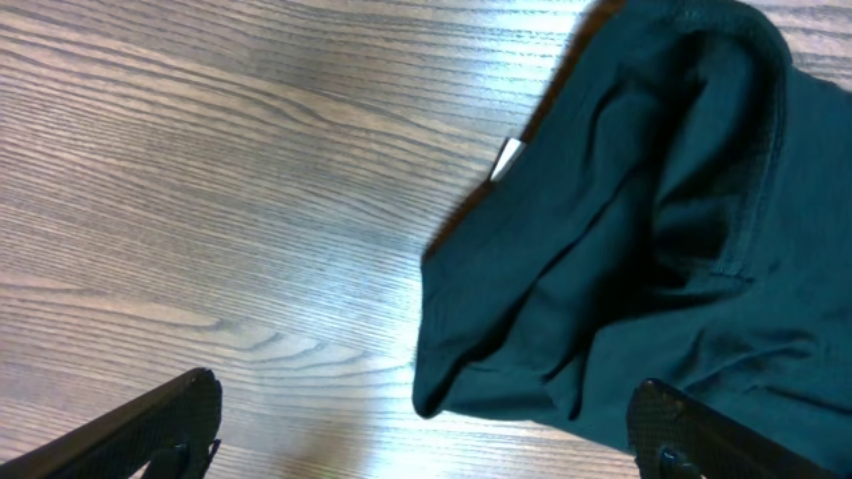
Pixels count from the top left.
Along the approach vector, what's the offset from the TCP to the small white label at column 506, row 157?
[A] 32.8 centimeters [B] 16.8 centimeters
B

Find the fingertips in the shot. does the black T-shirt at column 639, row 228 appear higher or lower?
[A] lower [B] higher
B

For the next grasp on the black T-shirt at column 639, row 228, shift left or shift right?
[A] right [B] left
A

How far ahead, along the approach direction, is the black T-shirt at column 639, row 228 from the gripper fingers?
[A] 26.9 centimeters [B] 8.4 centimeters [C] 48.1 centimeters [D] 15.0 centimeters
D

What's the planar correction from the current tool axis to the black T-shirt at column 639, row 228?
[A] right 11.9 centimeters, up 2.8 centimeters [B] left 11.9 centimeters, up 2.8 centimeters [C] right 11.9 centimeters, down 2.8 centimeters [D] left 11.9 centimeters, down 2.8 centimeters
C

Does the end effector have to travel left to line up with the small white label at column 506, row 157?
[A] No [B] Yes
A

